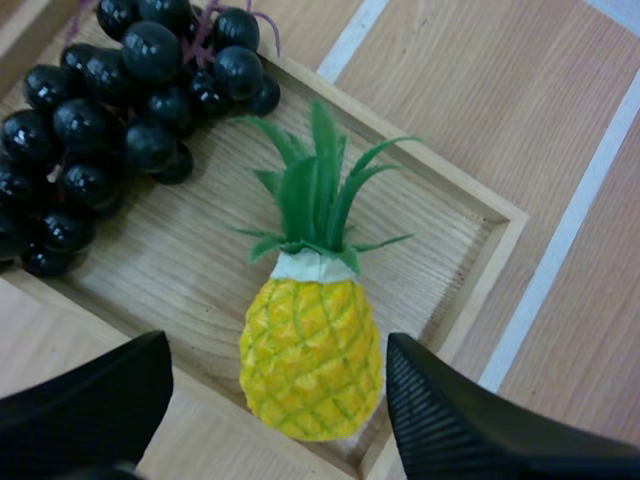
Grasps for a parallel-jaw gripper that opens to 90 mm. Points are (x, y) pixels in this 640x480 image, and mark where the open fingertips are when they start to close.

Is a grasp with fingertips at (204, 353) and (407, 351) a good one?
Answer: Yes

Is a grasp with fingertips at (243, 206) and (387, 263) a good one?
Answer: Yes

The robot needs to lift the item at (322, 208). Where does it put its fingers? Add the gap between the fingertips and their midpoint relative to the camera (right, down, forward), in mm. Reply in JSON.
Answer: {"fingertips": [[228, 294], [387, 299]], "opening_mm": 69, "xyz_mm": [-7, 23, 168]}

